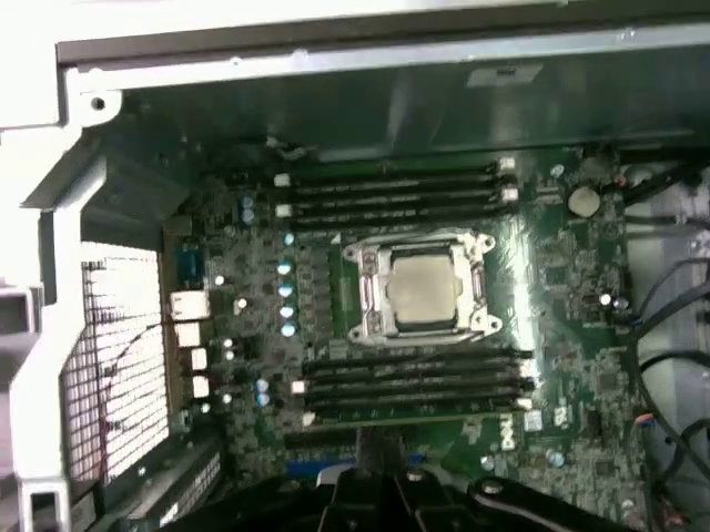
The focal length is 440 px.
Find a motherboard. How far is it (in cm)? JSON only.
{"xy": [433, 298], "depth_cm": 29.2}
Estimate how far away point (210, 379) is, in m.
0.29
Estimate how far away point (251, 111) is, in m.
0.21
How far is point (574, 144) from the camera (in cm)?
30.2
